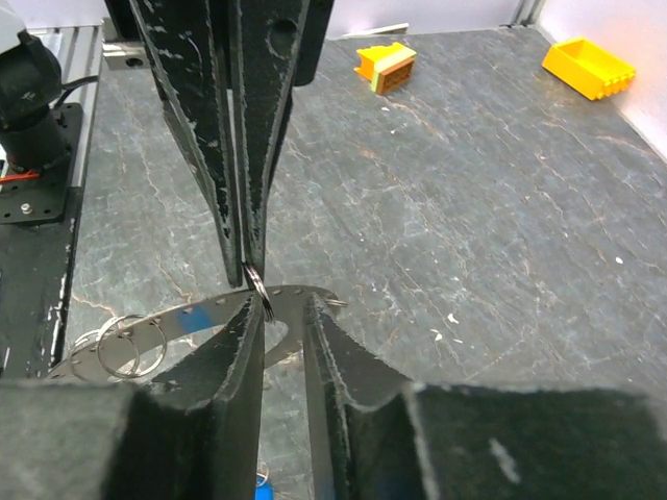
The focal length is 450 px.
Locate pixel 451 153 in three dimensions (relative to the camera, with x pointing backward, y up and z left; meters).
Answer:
(-0.572, 0.119, -0.144)

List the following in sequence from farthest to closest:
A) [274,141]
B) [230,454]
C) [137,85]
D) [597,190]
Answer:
[137,85], [597,190], [274,141], [230,454]

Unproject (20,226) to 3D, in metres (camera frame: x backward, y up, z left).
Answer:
(-0.434, 0.024, 0.324)

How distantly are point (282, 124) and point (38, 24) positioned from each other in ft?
2.488

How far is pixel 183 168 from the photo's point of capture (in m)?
0.512

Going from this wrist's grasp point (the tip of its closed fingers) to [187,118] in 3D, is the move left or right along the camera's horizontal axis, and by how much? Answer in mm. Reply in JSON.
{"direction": "left", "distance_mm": 24}

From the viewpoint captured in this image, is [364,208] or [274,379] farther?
[364,208]

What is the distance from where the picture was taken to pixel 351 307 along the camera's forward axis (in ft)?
1.397

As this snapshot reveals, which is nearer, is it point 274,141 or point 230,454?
point 230,454

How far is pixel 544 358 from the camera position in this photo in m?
0.418

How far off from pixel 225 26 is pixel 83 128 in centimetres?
51.9

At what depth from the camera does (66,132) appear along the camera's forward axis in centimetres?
51.4

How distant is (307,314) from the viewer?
137 millimetres

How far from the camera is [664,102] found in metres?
0.632

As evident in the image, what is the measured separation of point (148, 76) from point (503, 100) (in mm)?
499

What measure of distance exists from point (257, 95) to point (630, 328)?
0.455 meters

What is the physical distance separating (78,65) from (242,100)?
2.092 ft

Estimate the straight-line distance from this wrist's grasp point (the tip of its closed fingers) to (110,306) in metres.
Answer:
0.315

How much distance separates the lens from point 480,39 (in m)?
0.749

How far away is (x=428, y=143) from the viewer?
0.581m

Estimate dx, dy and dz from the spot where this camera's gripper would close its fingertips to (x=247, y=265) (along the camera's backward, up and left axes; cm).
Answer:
(-0.1, 1.2, 1.2)

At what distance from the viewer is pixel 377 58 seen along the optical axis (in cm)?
62.9

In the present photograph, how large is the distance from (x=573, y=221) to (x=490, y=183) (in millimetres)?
96

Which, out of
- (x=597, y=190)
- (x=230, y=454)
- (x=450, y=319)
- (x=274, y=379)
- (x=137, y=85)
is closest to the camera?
(x=230, y=454)

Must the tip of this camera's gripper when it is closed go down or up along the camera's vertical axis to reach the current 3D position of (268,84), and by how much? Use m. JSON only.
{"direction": "up", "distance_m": 0.062}

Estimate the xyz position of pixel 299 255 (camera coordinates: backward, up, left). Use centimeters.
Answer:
(-45.5, -0.6, 3.5)

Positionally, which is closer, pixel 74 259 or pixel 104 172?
pixel 74 259
